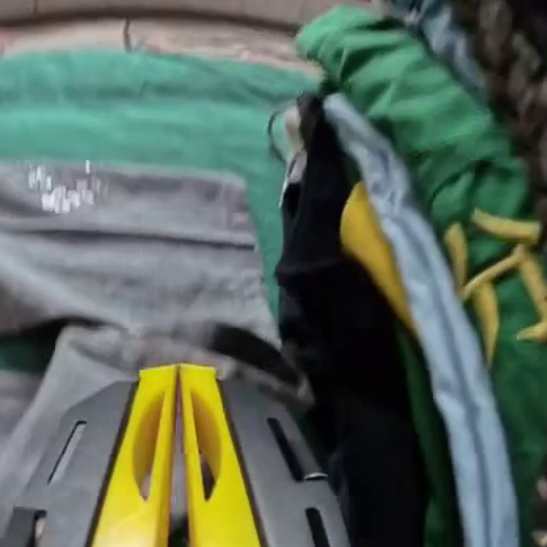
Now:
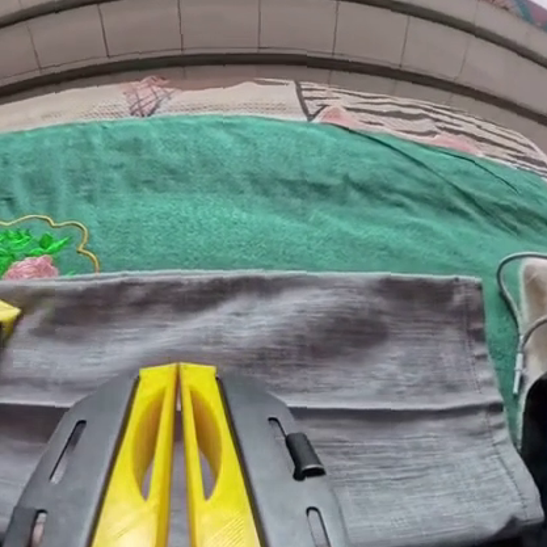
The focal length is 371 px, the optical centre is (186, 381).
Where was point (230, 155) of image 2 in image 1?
[52, 77]
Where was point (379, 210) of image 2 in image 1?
[172, 103]
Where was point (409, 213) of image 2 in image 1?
[198, 102]
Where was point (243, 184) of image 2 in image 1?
[59, 96]
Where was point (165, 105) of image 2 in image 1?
[9, 51]
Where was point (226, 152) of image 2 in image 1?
[49, 76]
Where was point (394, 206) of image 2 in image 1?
[185, 99]
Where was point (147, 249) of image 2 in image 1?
out of view
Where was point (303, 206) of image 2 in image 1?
[107, 107]
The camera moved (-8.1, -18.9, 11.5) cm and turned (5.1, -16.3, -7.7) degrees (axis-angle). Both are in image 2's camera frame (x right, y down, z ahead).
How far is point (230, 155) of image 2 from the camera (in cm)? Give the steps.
In image 1: (52, 77)
Lens distortion: too large to triangulate
Estimated depth ≈ 52.0 cm
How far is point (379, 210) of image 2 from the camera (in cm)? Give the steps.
In image 1: (172, 103)
Lens distortion: too large to triangulate
Estimated depth ≈ 46.1 cm
